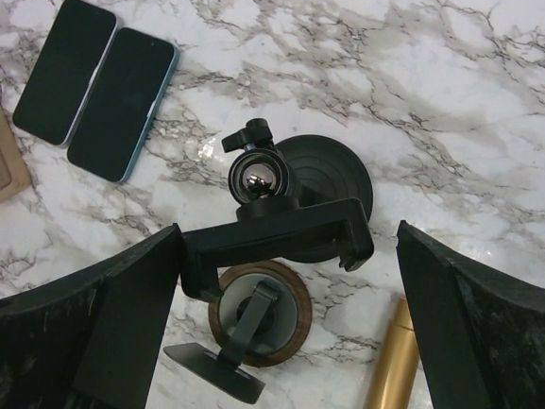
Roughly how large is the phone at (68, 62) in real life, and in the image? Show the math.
True span ≈ 14.3 cm
Opposite edges: (37, 135), (94, 5)
Apparent span = √((94 - 37)² + (135 - 5)²) = 142 px
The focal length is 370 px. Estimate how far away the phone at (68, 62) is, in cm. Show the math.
Distance = focal length · true span / apparent span = 370 · 14.3 / 142 = 37.3 cm
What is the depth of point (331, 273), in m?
0.327
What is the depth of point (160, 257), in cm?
12.5
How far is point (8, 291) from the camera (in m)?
0.369
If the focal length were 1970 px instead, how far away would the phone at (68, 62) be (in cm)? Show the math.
Distance = focal length · true span / apparent span = 1970 · 14.3 / 142 = 198.4 cm
